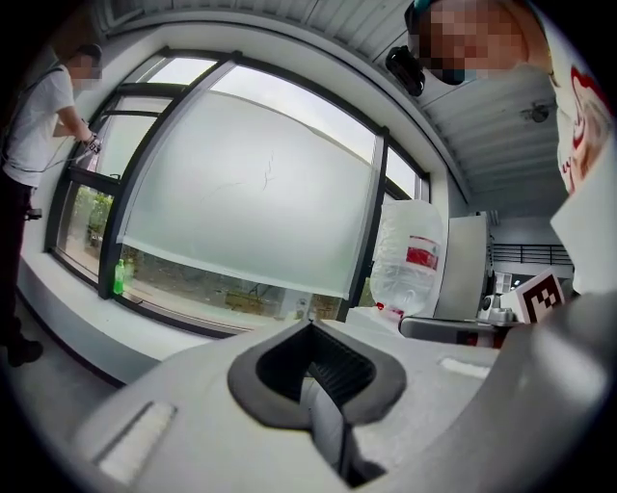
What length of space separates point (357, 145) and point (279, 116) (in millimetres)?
719

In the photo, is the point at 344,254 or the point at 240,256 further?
the point at 344,254

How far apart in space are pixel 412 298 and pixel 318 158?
3.410ft

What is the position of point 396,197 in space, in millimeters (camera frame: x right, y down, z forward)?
(843, -495, 1264)

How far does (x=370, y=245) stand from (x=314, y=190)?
0.581 meters

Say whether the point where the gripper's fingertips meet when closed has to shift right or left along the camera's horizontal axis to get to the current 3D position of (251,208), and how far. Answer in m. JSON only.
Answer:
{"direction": "left", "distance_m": 0.363}

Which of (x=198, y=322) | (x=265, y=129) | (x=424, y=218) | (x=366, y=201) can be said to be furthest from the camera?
(x=366, y=201)

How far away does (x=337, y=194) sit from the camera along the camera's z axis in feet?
3.405

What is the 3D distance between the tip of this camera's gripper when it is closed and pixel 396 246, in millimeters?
475

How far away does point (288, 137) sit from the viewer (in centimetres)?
87.8

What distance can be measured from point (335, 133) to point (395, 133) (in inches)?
30.34

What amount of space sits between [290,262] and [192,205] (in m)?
0.688

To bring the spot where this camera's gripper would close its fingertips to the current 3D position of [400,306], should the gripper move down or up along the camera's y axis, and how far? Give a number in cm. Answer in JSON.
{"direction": "down", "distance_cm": 14.6}

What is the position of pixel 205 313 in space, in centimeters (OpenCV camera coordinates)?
(-67.6, 42.3, 77.3)

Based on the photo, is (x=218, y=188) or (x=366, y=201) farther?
(x=366, y=201)

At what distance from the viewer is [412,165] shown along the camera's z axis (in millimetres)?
1440

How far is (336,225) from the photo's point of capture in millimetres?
1043

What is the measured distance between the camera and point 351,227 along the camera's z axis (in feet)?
3.588

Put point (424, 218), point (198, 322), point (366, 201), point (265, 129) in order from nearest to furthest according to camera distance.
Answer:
1. point (424, 218)
2. point (198, 322)
3. point (265, 129)
4. point (366, 201)

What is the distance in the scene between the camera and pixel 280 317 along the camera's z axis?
39.00 inches

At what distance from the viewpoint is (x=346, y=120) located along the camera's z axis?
1.094 metres

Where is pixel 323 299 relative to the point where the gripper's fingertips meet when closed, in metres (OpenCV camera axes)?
(0.093, 0.361, 1.007)

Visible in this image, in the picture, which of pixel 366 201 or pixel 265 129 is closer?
pixel 265 129

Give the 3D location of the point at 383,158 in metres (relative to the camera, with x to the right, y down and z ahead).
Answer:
(0.656, -0.816, 1.114)

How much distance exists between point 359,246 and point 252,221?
792 millimetres

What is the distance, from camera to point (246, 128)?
2.506 feet

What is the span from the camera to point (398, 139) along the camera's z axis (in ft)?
4.090
